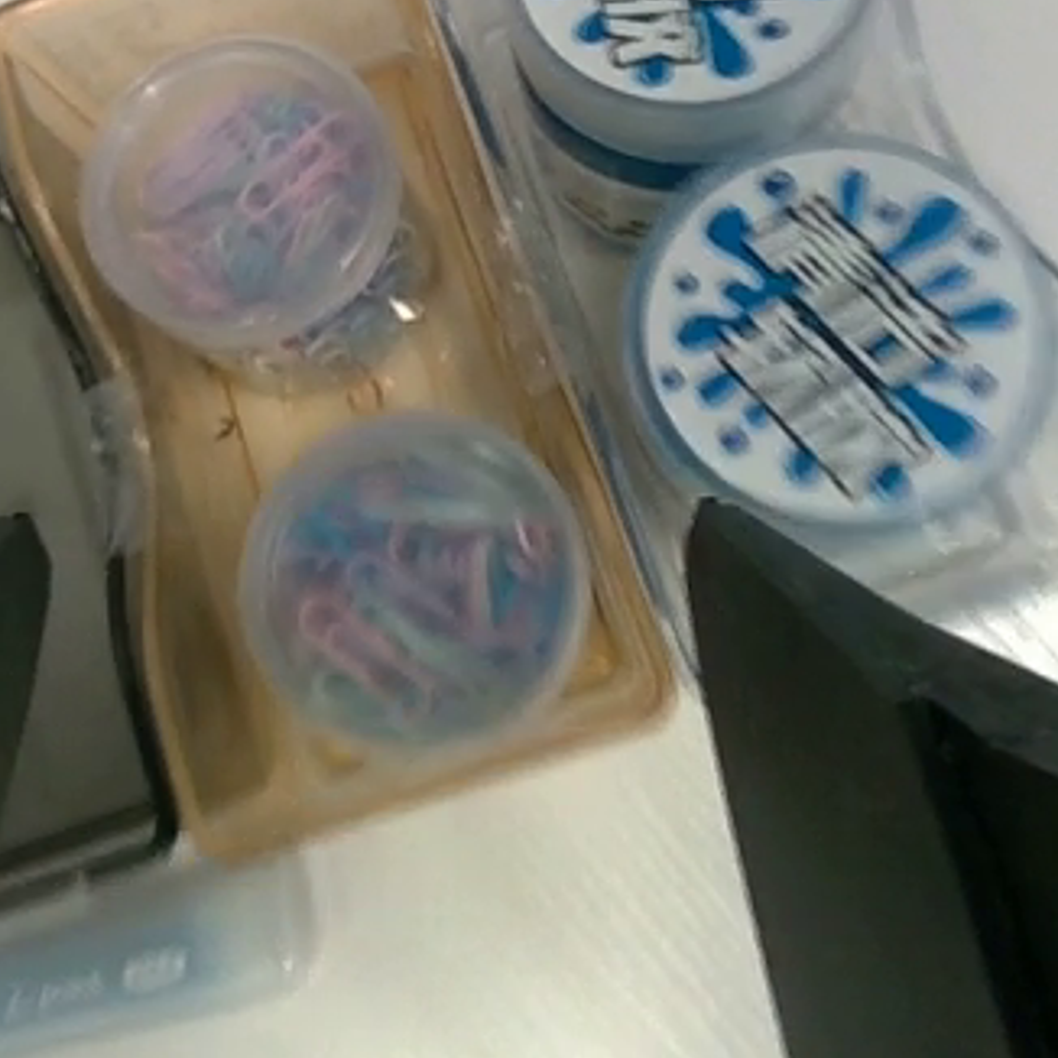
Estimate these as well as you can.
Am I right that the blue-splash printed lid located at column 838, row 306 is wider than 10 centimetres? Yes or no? no
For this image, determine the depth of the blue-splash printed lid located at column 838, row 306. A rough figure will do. about 19 centimetres
